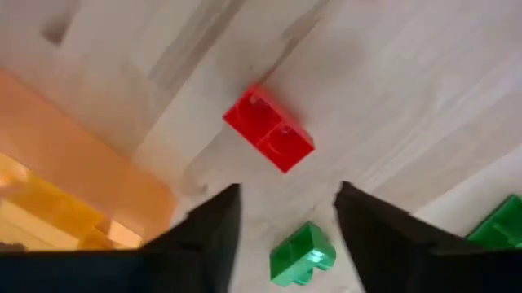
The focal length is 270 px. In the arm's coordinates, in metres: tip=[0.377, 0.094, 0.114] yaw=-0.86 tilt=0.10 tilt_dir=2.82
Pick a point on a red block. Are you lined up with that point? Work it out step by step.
Red block: pixel (269, 129)
Spot straight below the gripper: (287, 124)
Gap right in the image ≈ -0.013 m
Gap up in the image ≈ -0.005 m
Image right, in the arm's axes = (cos(yaw), sin(yaw)) = (cos(-0.86), sin(-0.86)) = (0.652, -0.758)
Image up, in the arm's axes = (-sin(yaw), cos(yaw)) = (0.758, 0.652)
Move = gap right × image right + gap up × image up = -0.013 × (0.652, -0.758) + (-0.005) × (0.758, 0.652) = (-0.012, 0.007) m
Target = tip + move = (0.377, 0.094) + (-0.012, 0.007) = (0.365, 0.101) m
Length of the move = √((-0.012)² + 0.007²) = 0.014 m
Lined up (within 0.02 m)? 0.014 < 0.02, so yes
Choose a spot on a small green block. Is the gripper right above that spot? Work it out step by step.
Small green block: pixel (302, 254)
Spot straight below the gripper: (287, 124)
Gap right in the image ≈ 0.018 m
Gap up in the image ≈ -0.121 m
Image right, in the arm's axes = (cos(yaw), sin(yaw)) = (cos(-0.86), sin(-0.86)) = (0.652, -0.758)
Image up, in the arm's axes = (-sin(yaw), cos(yaw)) = (0.758, 0.652)
Move = gap right × image right + gap up × image up = 0.018 × (0.652, -0.758) + (-0.121) × (0.758, 0.652) = (-0.080, -0.093) m
Target = tip + move = (0.377, 0.094) + (-0.080, -0.093) = (0.297, 0.001) m
Length of the move = √((-0.080)² + (-0.093)²) = 0.123 m
Lined up (within 0.02 m)? 0.123 ≥ 0.02, so no
